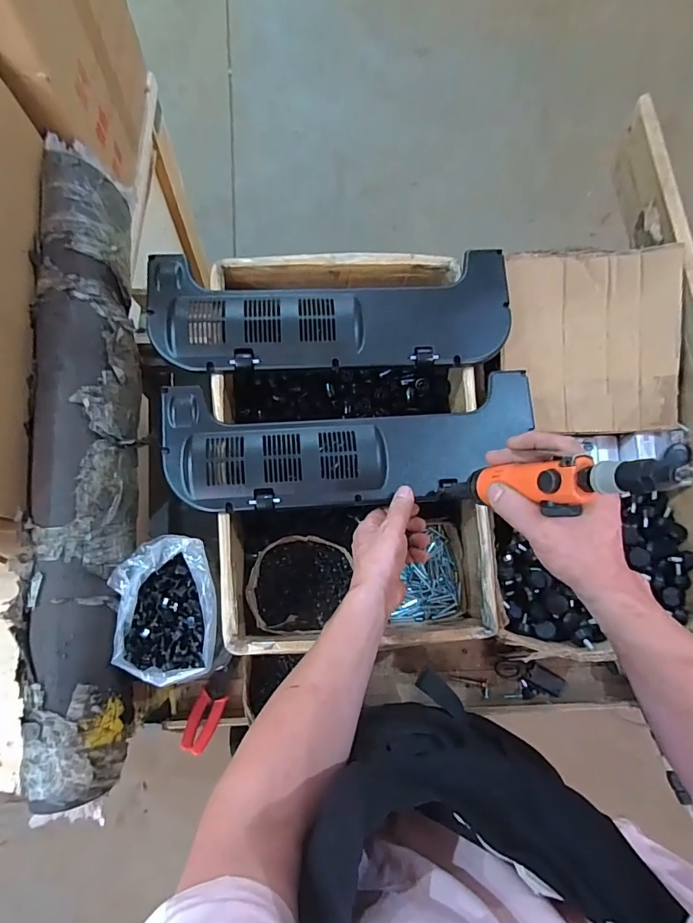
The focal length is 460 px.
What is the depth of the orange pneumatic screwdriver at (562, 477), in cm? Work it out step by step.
Edge pixels: (437, 492), (686, 466)
True span parallel to the image plane: about 21.8 cm
Apparent span = sqrt((686 - 437)^2 + (492 - 466)^2) = 250 px
Depth = focal length * true span / apparent span = 460 * 21.8 / 250 = 40.1 cm
